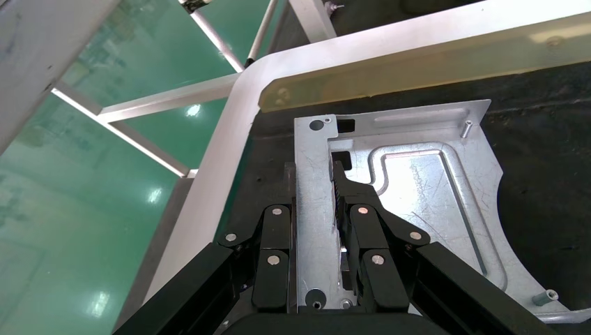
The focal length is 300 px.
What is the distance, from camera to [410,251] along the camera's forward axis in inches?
4.05

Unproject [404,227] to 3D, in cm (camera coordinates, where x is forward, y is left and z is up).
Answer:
(11.2, -4.0, -2.1)

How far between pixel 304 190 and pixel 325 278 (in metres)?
0.046

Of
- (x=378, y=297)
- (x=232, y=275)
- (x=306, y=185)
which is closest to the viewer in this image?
(x=378, y=297)

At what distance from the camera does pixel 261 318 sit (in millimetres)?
71

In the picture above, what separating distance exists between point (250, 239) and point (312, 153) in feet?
0.250

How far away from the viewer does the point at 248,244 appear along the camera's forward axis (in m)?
0.110

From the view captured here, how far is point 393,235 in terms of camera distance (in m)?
0.108

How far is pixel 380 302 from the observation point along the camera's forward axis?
7.9 centimetres

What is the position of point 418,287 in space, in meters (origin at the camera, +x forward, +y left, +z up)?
(0.102, -0.041, -0.040)

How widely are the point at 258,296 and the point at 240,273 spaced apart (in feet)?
0.090

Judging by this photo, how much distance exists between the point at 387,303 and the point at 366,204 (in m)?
0.052

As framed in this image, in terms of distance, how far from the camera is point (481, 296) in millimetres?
81

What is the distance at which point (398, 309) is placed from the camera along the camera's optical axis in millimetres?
78

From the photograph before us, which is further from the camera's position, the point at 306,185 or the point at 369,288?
the point at 306,185

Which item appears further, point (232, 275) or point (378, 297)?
point (232, 275)

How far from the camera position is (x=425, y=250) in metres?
0.099

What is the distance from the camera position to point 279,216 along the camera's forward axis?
0.118 metres

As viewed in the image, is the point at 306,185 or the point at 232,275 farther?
the point at 306,185

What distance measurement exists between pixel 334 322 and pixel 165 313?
1.71 inches

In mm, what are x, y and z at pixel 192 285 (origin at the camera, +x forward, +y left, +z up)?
(87, 30, -33)

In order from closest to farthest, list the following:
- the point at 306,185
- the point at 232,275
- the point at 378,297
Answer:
the point at 378,297
the point at 232,275
the point at 306,185

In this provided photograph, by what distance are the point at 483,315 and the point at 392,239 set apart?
1.42 inches
